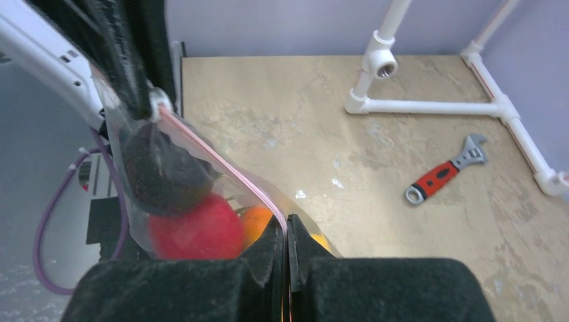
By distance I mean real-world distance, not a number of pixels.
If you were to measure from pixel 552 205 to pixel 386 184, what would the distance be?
33.7cm

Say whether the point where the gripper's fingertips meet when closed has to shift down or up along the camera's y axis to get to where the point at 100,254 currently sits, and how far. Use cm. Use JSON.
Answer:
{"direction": "down", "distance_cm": 9.3}

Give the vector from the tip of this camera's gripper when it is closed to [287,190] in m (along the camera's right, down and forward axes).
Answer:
(-0.002, 0.016, 0.336)

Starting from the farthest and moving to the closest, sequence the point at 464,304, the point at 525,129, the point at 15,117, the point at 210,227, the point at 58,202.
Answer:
the point at 525,129, the point at 15,117, the point at 58,202, the point at 210,227, the point at 464,304

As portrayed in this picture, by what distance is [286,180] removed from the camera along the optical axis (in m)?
0.493

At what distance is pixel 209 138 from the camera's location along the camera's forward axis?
51.1 cm

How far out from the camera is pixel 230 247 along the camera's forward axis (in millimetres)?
196

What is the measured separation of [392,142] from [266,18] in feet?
1.191

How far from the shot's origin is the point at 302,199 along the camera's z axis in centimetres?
48.0

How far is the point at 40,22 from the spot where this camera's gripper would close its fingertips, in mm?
341

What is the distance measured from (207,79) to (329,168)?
0.990 ft

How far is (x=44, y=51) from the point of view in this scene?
0.962 ft

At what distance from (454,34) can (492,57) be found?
0.358 ft

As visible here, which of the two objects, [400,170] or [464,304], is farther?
[400,170]

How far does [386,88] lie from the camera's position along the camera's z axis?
64.8cm

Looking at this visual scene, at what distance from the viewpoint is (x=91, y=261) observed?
379 mm

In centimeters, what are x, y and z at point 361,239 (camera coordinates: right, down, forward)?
(11.4, 11.8, 45.9)

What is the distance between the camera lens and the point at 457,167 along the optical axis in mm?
549

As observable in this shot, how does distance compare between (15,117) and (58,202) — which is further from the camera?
(15,117)

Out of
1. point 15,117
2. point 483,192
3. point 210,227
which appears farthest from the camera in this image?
point 483,192

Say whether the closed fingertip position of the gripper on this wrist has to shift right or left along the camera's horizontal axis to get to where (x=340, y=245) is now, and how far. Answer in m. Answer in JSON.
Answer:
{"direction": "right", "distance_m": 0.080}

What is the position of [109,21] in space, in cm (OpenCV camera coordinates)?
(-6.8, -5.4, 10.9)

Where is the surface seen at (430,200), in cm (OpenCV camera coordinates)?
(25.0, 6.4, 51.5)

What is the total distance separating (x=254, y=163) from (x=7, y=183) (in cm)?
35.7

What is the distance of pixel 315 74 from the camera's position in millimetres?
636

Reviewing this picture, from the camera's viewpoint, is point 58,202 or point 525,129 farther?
point 525,129

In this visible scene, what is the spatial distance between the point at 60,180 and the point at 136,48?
414mm
